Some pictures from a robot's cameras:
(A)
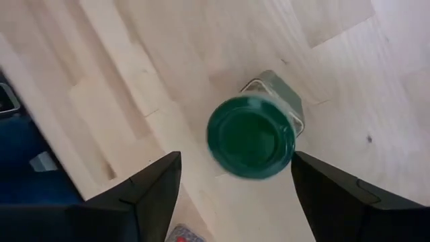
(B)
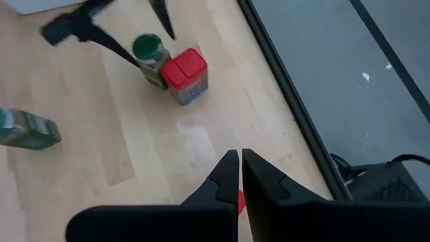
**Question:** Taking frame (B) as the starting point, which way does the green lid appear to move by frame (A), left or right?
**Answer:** right

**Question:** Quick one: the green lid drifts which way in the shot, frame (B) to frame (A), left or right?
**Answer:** right

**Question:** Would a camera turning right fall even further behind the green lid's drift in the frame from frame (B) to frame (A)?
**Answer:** no

